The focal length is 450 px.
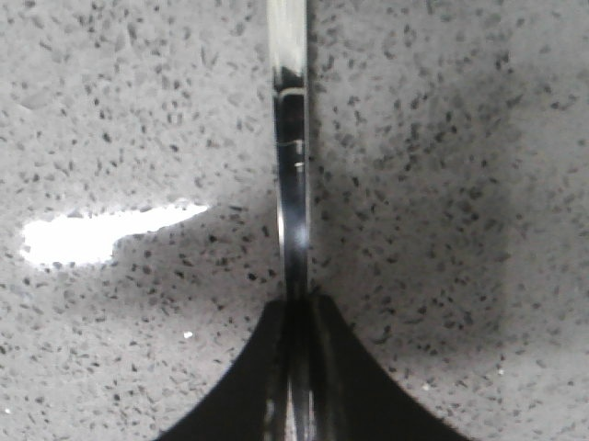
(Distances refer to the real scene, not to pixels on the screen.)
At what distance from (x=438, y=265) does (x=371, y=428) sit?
2.57 inches

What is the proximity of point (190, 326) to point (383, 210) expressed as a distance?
2.39 inches

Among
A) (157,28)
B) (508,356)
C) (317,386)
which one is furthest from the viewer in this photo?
(508,356)

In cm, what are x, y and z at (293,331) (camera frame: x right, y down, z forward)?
(0.0, 2.5, 9.5)

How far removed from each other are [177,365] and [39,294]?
0.04 metres

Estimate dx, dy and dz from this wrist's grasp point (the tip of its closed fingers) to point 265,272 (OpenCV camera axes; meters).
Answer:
(-0.010, -0.015, 0.004)

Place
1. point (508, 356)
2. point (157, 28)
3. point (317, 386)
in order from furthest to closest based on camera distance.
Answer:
1. point (508, 356)
2. point (157, 28)
3. point (317, 386)

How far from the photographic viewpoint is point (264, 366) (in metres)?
0.08

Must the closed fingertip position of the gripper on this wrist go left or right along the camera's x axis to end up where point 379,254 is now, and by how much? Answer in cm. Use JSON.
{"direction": "right", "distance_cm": 2.0}

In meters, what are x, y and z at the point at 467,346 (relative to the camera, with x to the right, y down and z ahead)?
(0.048, 0.038, 0.126)

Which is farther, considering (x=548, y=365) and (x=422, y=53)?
(x=548, y=365)

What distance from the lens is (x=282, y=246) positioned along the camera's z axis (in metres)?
0.12

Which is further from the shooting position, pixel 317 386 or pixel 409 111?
pixel 409 111

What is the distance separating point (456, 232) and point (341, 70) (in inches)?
2.00

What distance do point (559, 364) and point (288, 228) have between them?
0.280ft

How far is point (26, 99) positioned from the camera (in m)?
0.11

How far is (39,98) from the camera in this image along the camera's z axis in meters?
0.11

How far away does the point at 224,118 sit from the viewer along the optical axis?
0.360 feet

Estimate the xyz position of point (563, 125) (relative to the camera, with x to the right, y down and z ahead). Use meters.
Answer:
(0.066, -0.021, 0.111)

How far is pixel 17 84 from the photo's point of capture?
0.11 m

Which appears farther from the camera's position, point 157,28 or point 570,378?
point 570,378

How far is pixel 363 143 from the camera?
0.11m

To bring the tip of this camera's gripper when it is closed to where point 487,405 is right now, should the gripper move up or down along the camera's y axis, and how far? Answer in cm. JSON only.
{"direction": "down", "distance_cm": 2.4}

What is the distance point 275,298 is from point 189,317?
24 millimetres

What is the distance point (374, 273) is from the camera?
120mm

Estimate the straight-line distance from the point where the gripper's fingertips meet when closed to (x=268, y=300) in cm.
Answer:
1.3

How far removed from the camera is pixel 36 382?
0.420 feet
